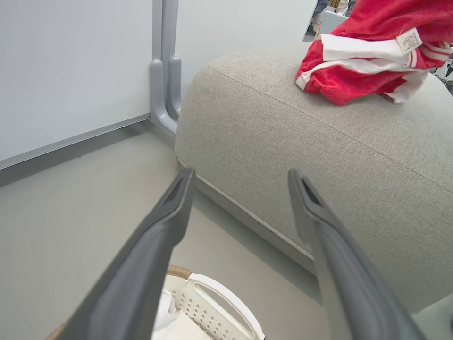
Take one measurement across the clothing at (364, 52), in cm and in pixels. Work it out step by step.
True span ≈ 20.0 cm
Endpoints: (306, 52), (451, 52)
Span in the image = 451 − 306 = 145 px
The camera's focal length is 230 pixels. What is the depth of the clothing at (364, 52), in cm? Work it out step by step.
Distance = focal length × true span ÷ span in the image = 230 × 20.0 ÷ 145 = 31.7 cm
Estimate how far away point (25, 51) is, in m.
0.38
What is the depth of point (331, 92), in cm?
32.5
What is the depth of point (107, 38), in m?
0.48
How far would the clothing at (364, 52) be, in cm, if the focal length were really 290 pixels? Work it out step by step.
Distance = focal length × true span ÷ span in the image = 290 × 20.0 ÷ 145 = 40.0 cm
